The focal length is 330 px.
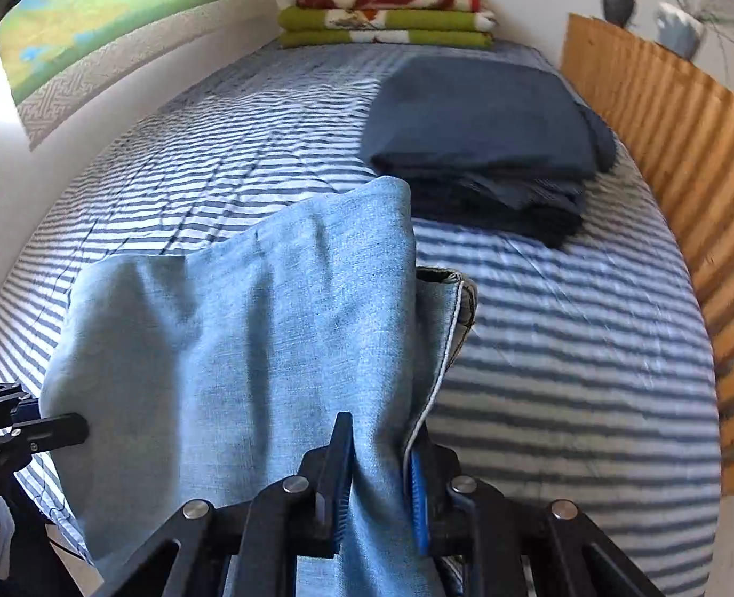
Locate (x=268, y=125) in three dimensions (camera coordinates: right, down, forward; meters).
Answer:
(-0.191, -0.339, 0.561)

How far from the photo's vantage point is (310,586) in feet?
0.311

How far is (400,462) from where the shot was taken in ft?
0.291

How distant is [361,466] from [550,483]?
20.0 centimetres

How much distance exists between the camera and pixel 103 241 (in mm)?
431

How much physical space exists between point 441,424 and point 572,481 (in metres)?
0.120

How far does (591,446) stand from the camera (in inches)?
8.06

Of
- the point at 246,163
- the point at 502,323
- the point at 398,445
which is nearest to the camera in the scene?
the point at 398,445

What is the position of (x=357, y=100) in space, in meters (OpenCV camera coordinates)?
(-0.024, -0.403, 0.586)

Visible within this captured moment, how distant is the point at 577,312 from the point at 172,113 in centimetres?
111.4

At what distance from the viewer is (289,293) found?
15.5 centimetres

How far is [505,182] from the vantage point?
0.946 ft

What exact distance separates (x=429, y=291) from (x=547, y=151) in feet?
0.828

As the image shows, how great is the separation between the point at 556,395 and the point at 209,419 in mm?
253

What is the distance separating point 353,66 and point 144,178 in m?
0.662

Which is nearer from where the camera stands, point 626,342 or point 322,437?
point 322,437

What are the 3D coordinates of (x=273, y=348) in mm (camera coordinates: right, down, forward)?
(-42, 22, 144)

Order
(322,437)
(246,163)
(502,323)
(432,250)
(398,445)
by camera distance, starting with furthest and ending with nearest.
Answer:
(246,163), (432,250), (502,323), (322,437), (398,445)

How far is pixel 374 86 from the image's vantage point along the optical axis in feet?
2.093

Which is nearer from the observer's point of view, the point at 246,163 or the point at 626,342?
the point at 626,342

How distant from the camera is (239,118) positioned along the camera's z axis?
610 mm

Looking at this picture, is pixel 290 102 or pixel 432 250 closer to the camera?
pixel 432 250

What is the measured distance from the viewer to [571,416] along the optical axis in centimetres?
22.2
